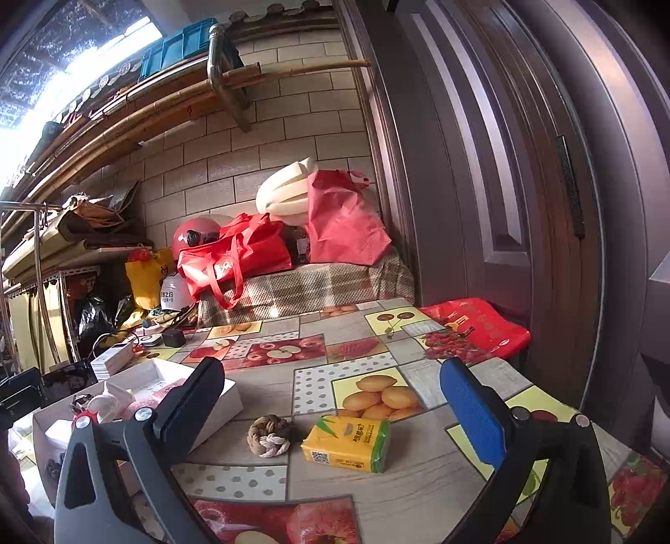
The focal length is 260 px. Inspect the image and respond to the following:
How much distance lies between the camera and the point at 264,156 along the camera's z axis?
1104 mm

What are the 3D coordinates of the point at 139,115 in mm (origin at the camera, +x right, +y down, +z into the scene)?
(-760, -668, 639)

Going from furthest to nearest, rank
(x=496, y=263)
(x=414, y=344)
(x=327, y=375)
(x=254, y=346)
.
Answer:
(x=496, y=263), (x=254, y=346), (x=414, y=344), (x=327, y=375)

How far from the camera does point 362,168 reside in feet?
3.70

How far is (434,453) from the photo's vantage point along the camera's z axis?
0.19 metres

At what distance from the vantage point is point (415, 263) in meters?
0.83

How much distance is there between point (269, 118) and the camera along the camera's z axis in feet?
3.53

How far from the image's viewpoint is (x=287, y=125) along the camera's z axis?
1.09 meters

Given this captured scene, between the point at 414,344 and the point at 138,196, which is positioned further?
the point at 138,196

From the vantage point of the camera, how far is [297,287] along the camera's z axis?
834mm

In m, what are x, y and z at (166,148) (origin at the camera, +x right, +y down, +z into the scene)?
(-0.908, -0.744, 1.058)

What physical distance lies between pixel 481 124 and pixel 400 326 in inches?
23.69

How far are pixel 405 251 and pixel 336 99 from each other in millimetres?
876

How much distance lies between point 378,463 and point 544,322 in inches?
20.63

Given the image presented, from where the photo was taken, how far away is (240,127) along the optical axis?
3.396 feet

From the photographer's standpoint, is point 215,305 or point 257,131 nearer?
point 215,305

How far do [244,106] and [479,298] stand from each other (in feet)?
4.46

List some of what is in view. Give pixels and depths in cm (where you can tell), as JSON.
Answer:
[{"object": "yellow tissue pack", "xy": [346, 442], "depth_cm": 19.8}, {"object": "fruit-print tablecloth", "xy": [268, 393], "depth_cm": 34.7}, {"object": "rope knot", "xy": [268, 433]}]
